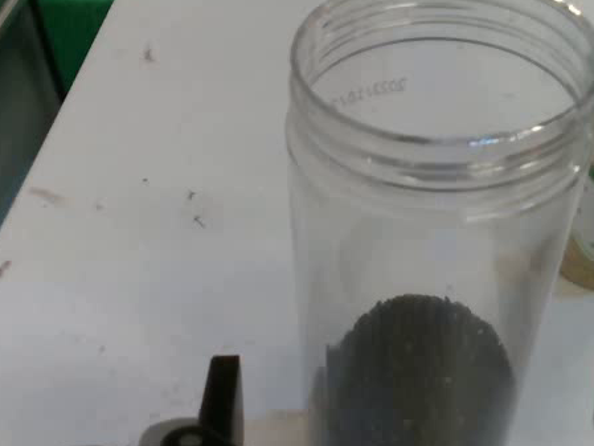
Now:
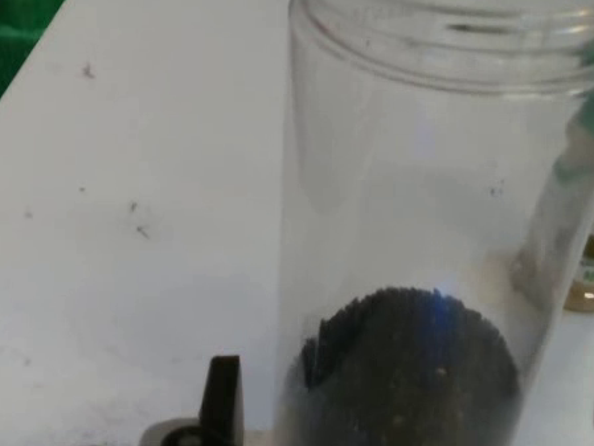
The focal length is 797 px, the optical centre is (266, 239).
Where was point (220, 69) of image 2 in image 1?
[271, 45]
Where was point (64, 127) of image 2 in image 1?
[127, 116]
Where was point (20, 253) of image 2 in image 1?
[92, 245]
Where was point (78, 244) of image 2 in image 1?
[142, 235]
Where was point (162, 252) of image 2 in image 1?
[216, 241]
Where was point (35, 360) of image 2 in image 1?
[108, 348]
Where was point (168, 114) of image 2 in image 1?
[222, 97]
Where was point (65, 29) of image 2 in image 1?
[126, 9]
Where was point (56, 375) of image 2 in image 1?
[126, 361]
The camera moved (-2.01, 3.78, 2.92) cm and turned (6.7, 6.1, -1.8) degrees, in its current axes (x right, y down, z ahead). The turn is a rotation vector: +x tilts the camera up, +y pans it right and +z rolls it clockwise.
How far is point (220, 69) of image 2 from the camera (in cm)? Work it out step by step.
Same point in image 1: (271, 45)
Lens distortion: small
Without the rotation = (271, 45) rotated by (-6.7, -6.1, 1.8) degrees = (191, 140)
Disparity in y = 140 - 69 = 71 px
Pixels from centre = 140 - 239 = -99 px
Depth = (focal length × move down - pixels from centre × move ahead) / disparity = (797 × 3.78 - (-99) × 2.92) / 71 = (3012.66 - (-289.08)) / 71 = 3301.74 / 71 = 46.5 cm
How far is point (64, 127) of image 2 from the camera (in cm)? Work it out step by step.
Same point in image 1: (127, 116)
Lens distortion: small
Without the rotation = (127, 116) rotated by (-6.7, -6.1, 1.8) degrees = (42, 203)
Disparity in y = 203 - 127 = 76 px
Pixels from centre = 203 - 239 = -36 px
Depth = (focal length × move down - pixels from centre × move ahead) / disparity = (797 × 3.78 - (-36) × 2.92) / 76 = (3012.66 - (-105.12)) / 76 = 3117.78 / 76 = 41.0 cm
